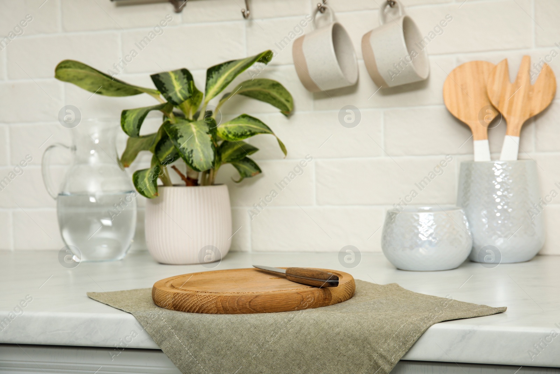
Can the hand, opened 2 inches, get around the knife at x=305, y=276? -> Yes.
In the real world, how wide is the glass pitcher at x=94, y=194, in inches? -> Roughly 5.2 inches.
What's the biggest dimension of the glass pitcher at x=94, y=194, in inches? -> Looks like 9.0 inches.
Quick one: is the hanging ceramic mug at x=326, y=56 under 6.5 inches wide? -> Yes.
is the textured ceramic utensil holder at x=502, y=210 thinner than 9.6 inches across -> Yes.
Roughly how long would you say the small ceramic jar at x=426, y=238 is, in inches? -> Roughly 5.1 inches at its longest.
